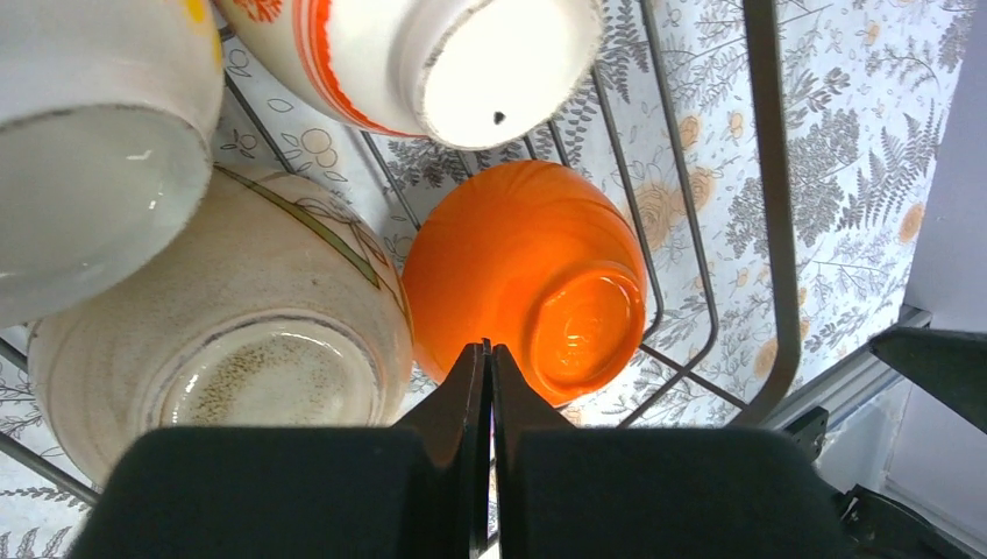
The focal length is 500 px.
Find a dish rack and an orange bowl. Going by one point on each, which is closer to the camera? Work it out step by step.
Dish rack: at (775, 383), depth ≈ 21.7 cm
Orange bowl: at (523, 276), depth ≈ 18.2 cm
Depths: 18.2 < 21.7
Answer: orange bowl
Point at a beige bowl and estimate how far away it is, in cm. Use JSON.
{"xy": [251, 334], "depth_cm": 12.3}
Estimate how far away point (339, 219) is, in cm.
15.6
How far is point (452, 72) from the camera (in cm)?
10.8
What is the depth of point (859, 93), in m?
0.372
